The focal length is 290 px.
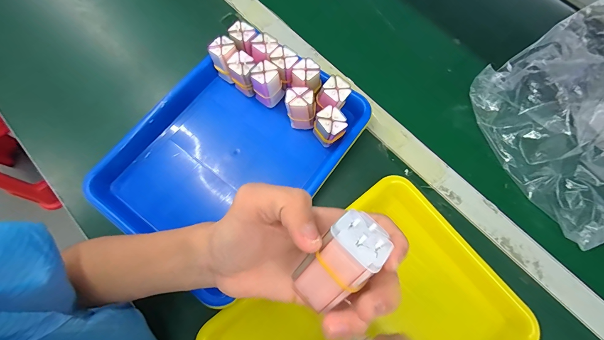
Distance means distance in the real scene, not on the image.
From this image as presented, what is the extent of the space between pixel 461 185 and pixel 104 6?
2.223 ft

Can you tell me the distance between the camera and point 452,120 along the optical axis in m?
0.454

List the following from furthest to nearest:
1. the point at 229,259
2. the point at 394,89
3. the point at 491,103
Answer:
the point at 394,89
the point at 491,103
the point at 229,259

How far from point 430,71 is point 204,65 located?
360mm

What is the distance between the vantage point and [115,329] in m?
0.261

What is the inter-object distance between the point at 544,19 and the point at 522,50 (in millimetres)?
107

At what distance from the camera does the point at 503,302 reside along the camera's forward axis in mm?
347

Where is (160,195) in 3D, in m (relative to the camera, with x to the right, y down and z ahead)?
(-0.191, 0.035, 0.384)

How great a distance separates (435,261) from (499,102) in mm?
243

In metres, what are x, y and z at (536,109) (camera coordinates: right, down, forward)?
(0.326, -0.084, 0.396)

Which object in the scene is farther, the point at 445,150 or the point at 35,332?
the point at 445,150

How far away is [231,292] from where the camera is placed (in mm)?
213

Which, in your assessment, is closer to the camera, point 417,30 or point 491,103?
point 491,103

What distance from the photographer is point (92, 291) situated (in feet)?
0.913

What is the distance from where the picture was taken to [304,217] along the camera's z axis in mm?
162

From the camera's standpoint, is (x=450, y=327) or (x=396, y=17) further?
(x=396, y=17)

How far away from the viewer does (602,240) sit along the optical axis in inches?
14.07

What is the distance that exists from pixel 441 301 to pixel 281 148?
0.294 m

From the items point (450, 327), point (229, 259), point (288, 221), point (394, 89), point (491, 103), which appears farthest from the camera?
point (394, 89)

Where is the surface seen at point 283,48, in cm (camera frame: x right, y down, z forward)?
(-2.5, -16.6, 38.9)

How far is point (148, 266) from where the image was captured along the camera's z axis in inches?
9.91

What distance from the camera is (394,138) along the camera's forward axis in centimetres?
42.9

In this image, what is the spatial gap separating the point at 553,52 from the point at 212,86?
534 millimetres
